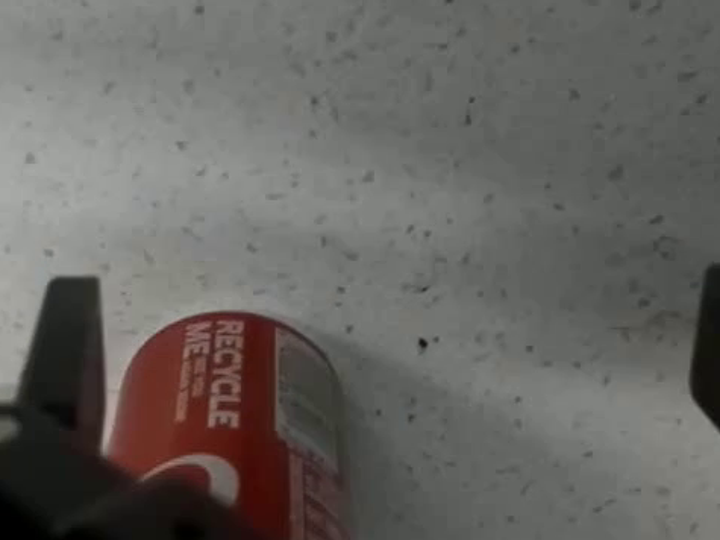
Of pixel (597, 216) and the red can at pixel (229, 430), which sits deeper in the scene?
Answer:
pixel (597, 216)
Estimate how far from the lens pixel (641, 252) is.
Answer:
27.6 centimeters
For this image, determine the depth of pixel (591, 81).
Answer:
25.3 centimeters
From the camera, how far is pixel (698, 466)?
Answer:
30.9 centimeters
